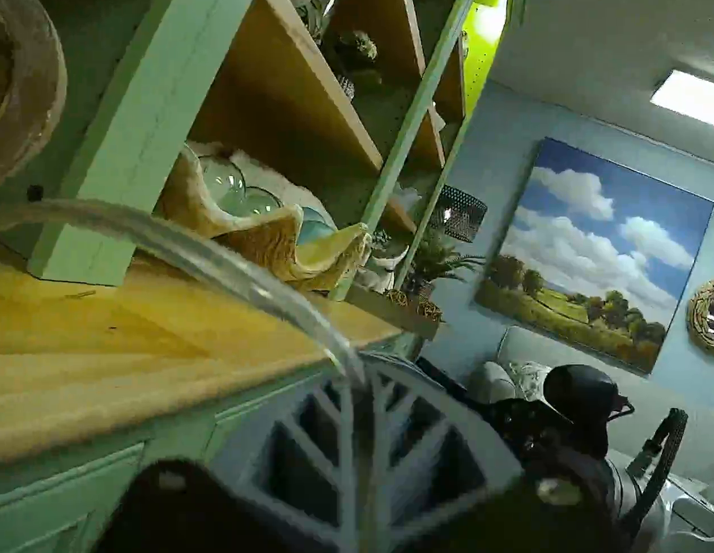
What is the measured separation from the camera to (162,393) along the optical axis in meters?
0.31

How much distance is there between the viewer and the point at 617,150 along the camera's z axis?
3735mm

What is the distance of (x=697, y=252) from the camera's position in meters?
3.64

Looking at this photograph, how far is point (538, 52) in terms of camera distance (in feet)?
10.72

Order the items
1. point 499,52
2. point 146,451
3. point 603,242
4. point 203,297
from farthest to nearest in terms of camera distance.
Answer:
point 603,242
point 499,52
point 203,297
point 146,451

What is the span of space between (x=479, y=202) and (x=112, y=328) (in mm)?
3498

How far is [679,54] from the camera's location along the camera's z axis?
2.70 m

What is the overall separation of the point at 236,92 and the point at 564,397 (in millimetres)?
906

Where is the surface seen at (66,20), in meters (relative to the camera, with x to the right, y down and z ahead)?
(-0.242, -0.208, 0.417)

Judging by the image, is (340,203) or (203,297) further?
(340,203)

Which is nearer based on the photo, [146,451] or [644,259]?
[146,451]

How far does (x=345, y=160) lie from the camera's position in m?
1.33

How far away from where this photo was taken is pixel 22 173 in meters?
0.41

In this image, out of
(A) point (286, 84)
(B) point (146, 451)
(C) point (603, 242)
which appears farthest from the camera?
(C) point (603, 242)

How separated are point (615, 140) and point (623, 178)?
0.28m

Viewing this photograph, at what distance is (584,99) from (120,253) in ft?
12.48

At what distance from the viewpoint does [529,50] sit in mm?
3280

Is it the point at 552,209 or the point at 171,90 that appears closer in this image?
the point at 171,90

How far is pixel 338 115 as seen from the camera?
0.95 meters

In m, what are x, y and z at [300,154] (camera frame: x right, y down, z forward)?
(-0.140, -0.297, 1.349)

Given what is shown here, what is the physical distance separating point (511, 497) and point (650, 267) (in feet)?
13.55

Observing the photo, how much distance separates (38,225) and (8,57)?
0.644ft

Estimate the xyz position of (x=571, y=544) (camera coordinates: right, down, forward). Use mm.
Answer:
(26, 33, 65)
